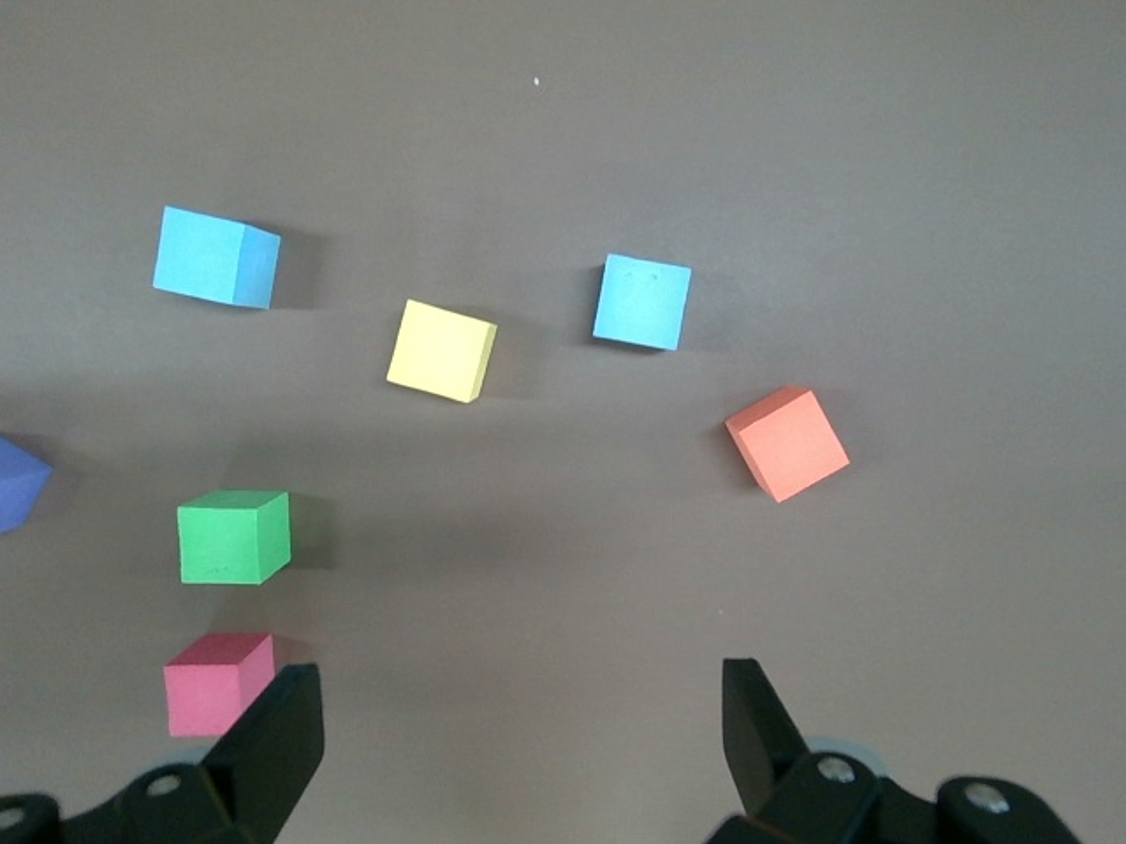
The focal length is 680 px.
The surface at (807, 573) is 0 cm above the table.
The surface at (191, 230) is 6 cm above the table.
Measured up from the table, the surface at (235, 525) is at 6 cm.
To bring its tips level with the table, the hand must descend 40 cm.
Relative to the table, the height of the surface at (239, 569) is 6 cm.
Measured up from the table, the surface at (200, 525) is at 6 cm.
